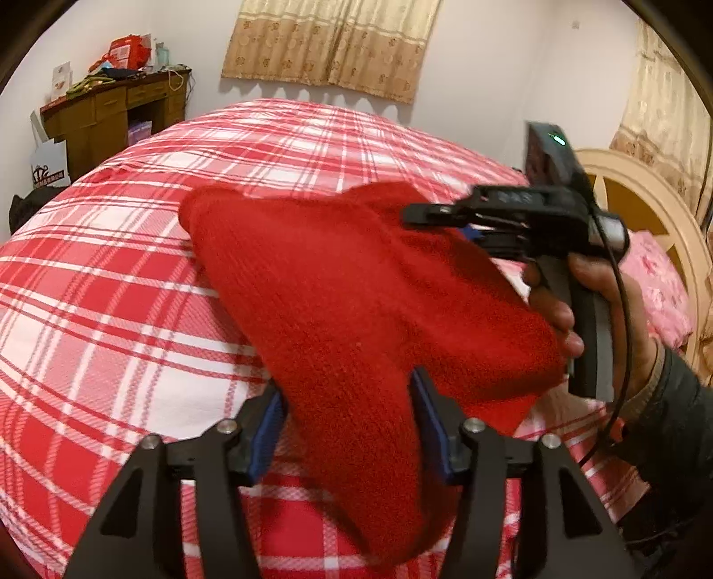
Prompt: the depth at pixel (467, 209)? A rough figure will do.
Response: 15 cm.

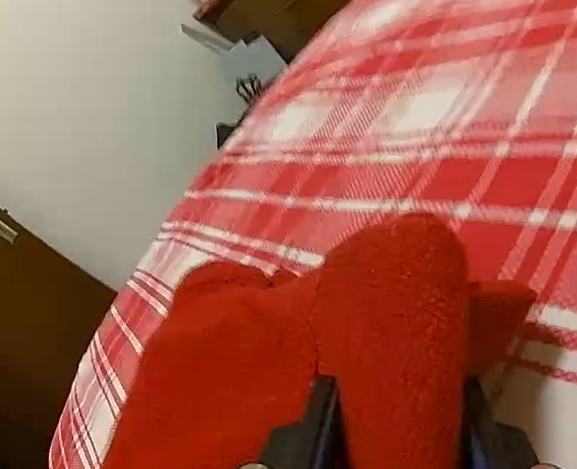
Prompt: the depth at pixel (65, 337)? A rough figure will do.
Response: 164 cm.

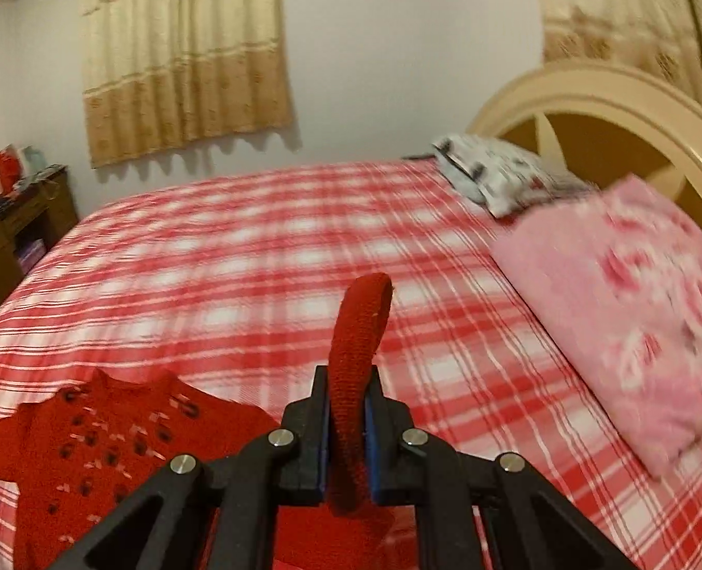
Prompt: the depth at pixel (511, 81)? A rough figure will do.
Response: 102 cm.

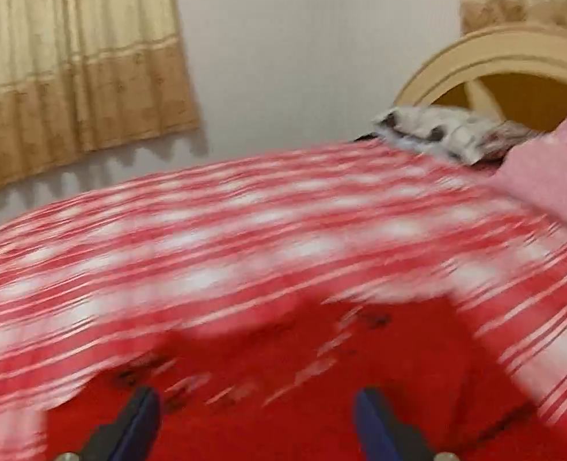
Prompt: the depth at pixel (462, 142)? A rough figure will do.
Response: 97 cm.

